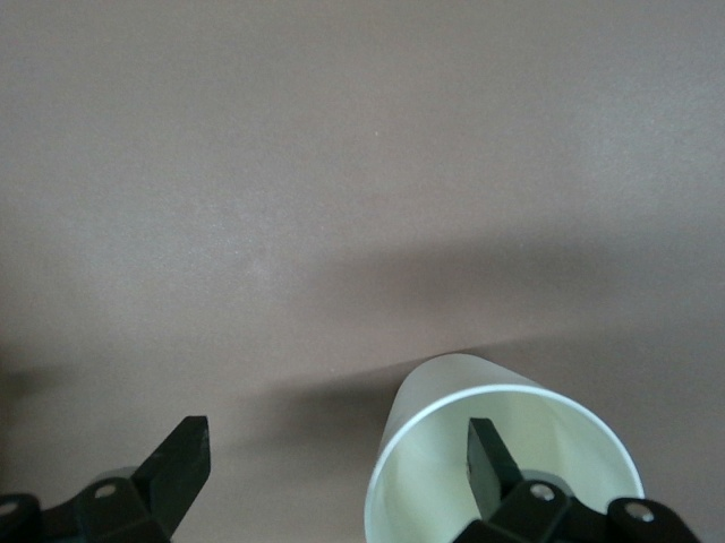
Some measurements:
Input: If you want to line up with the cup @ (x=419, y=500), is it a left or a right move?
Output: Right!
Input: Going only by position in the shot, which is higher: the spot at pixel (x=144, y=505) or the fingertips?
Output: The fingertips are higher in the shot.
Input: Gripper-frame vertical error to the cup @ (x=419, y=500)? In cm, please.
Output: Move the gripper 3.1 centimetres down.
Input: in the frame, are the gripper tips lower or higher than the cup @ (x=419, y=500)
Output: In the frame, the gripper tips appear higher than the cup @ (x=419, y=500).
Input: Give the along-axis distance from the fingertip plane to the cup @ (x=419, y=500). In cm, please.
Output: Around 1.2 centimetres forward.
